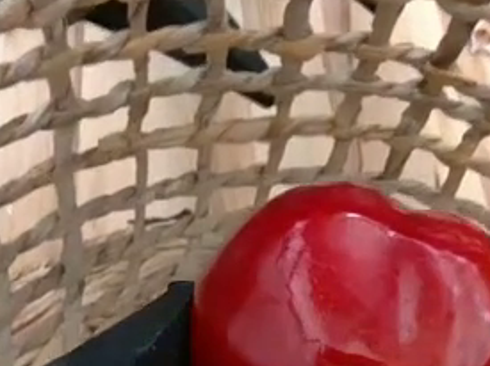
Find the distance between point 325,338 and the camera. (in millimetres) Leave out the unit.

81

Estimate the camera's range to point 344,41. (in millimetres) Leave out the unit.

166

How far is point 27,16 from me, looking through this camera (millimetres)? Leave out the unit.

138

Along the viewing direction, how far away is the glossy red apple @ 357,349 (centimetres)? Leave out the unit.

8.0

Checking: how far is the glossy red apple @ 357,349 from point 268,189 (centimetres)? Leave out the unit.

14.7

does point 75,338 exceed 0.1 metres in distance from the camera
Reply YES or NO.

YES

